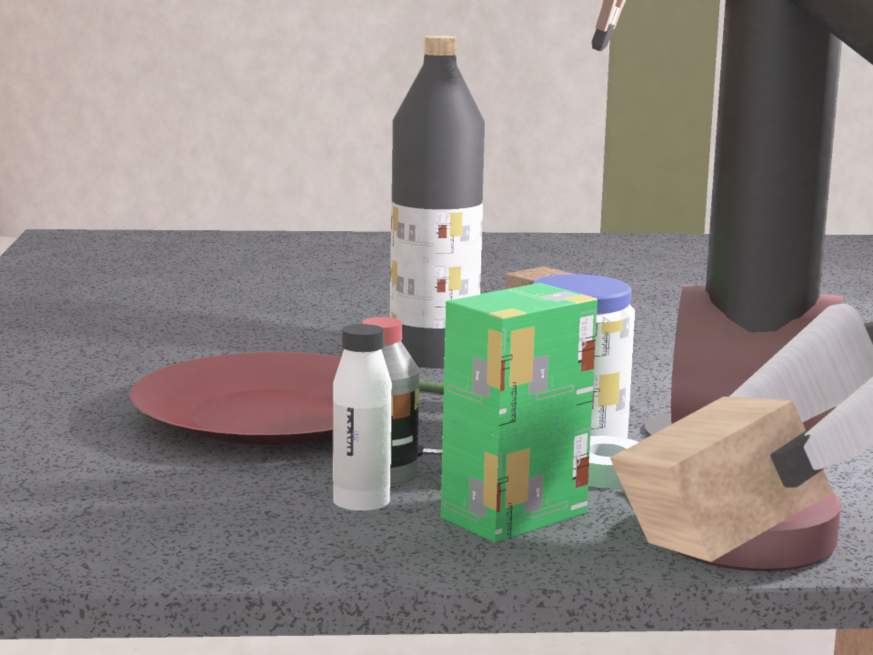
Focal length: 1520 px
Does the block at (716, 477) appear deeper in the image than the bottle at (362, 421)?

Nope.

Which is closer to where the photo was taken from, the point at (668, 434) or the point at (604, 387)? Tell me briefly.

The point at (668, 434) sits closer.

In this picture, how far from the camera is the point at (310, 609)? Round it. Tell me briefly.

97 cm, roughly.

Tell me: the plug at (604, 35) or the point at (494, 514), which is nearer the camera? Tell me briefly.

The point at (494, 514) is in front.

What distance is there between the plug at (604, 35) and the bottle at (362, 421)? Round it. Tell me briefly.

Around 47 cm, point to point.

